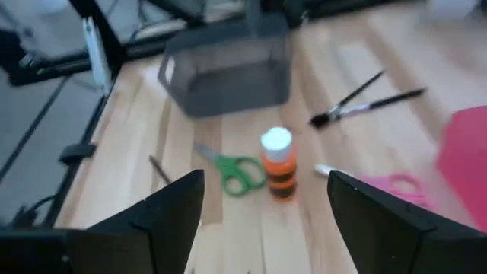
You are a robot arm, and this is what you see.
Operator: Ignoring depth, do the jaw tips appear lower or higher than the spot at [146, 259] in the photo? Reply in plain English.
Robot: In the photo, the jaw tips appear higher than the spot at [146, 259].
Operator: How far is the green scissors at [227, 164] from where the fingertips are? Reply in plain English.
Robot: Something like 8.8 inches.
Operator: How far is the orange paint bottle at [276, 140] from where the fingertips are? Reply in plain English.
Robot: Something like 4.5 inches.
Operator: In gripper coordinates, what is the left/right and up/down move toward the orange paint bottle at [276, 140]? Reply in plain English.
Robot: You'd move 0.7 inches to the right and 0.9 inches down.
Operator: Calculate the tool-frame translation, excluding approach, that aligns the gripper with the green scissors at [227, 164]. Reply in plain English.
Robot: The sideways and vertical offset from the gripper's axis to the green scissors at [227, 164] is 1.3 inches to the left and 3.6 inches down.
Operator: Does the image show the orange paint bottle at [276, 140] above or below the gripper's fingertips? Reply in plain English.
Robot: The orange paint bottle at [276, 140] appears above the gripper's fingertips in the image.
